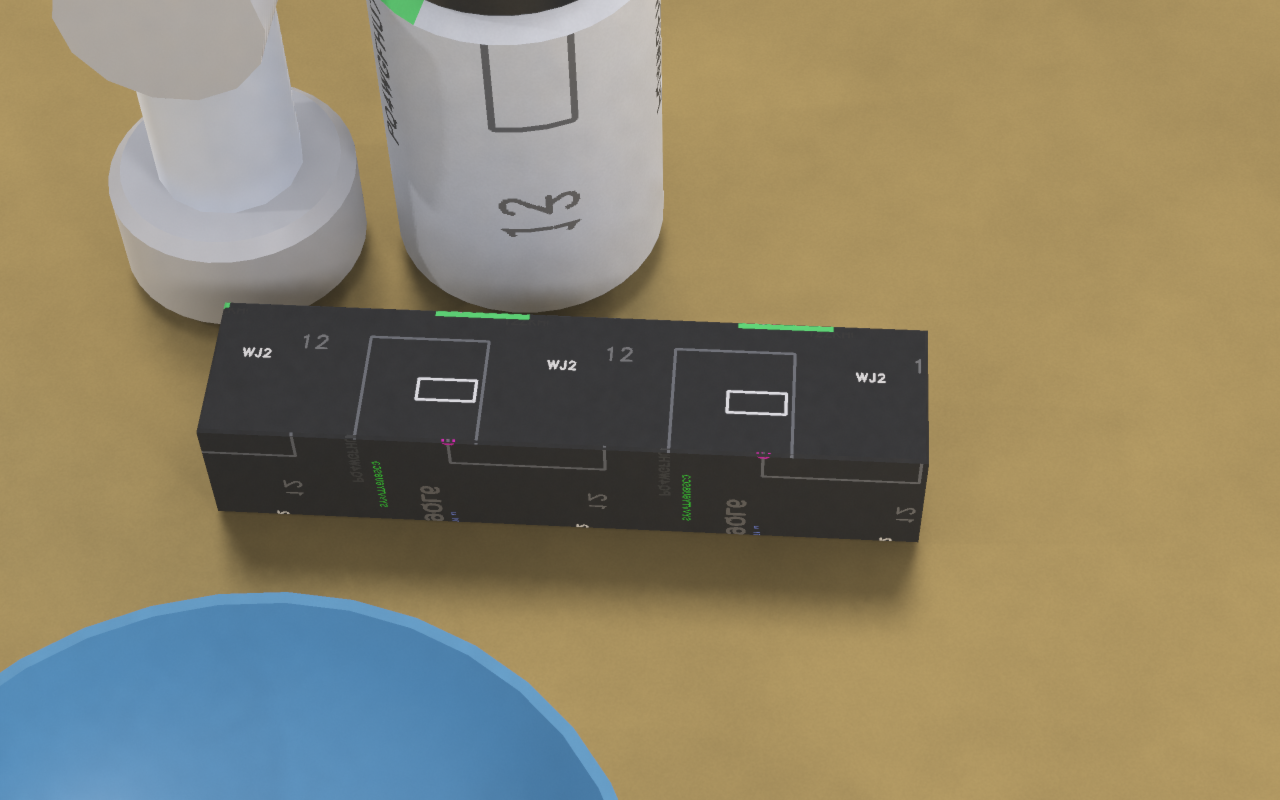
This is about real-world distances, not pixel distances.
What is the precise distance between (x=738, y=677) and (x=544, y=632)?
2.05 inches

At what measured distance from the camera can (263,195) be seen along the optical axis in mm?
657

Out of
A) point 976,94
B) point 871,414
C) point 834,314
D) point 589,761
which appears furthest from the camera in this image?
point 976,94

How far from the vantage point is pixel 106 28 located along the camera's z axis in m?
0.59

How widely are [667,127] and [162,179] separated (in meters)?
0.16

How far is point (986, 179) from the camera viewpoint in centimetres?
70.8

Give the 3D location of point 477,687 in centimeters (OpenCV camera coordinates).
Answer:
(-3.8, 6.6, 54.7)

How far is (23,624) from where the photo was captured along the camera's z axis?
0.62m

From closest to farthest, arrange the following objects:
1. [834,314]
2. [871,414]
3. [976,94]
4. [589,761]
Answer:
[589,761], [871,414], [834,314], [976,94]

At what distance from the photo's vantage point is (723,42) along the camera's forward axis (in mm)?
745

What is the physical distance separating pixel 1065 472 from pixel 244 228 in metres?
0.23

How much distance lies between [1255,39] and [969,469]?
194 mm

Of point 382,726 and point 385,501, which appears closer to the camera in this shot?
point 382,726

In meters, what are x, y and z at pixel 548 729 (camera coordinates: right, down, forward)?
(-0.021, 0.074, 0.534)

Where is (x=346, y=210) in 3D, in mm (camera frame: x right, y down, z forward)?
(-83, -54, 669)

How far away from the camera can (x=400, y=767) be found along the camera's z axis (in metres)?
0.57

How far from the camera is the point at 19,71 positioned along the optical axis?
2.436ft

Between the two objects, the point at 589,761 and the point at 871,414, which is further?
the point at 871,414

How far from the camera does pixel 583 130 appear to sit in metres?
0.62

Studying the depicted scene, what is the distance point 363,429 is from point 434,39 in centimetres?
10.1

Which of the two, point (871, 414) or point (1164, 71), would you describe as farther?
point (1164, 71)

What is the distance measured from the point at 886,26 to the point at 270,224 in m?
0.21

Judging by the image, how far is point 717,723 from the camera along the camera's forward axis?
59.8 cm
